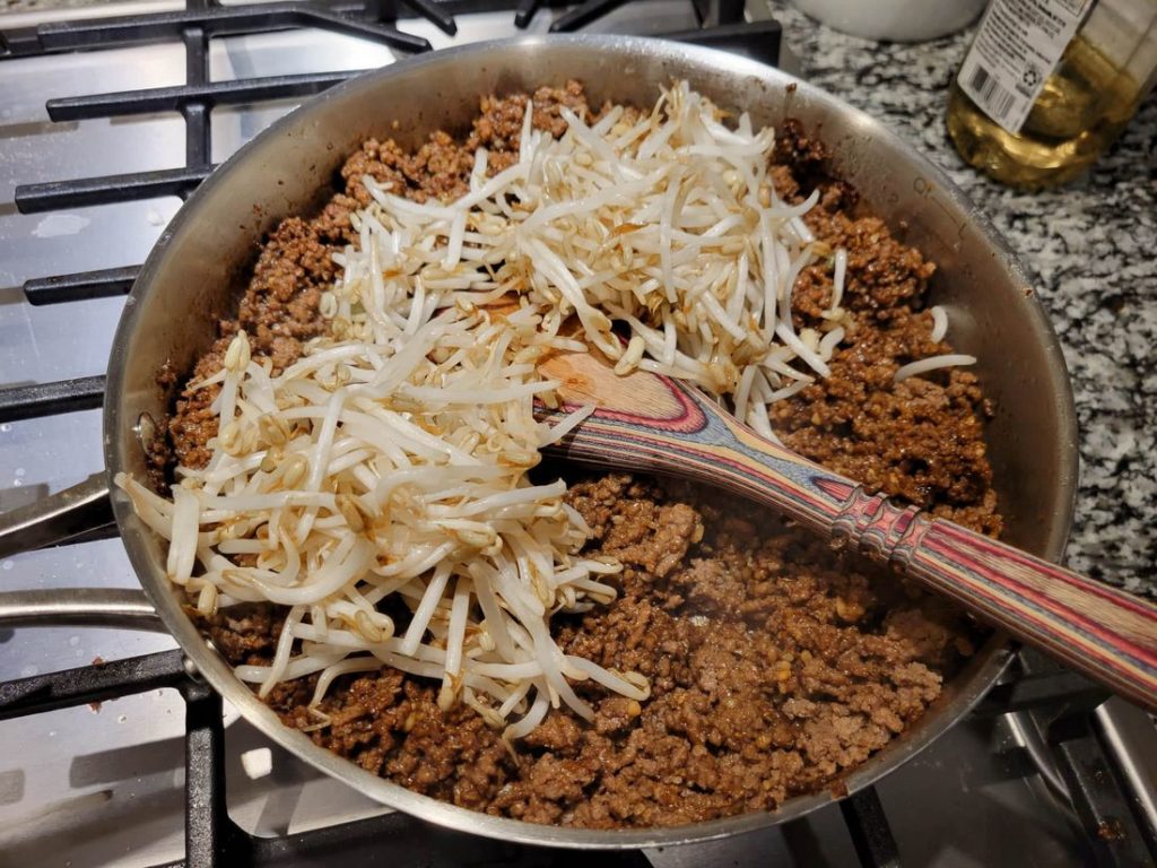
what depth is the pan rim at
Give it in cm. Answer in a sentence. -> From the viewpoint of this photo, the pan rim is 34 centimeters away.
I'm about to grab the pan rim. How wide is it? Give it in cm. Answer in a sentence. -> The physical width of the pan rim comes out to 31 centimeters.
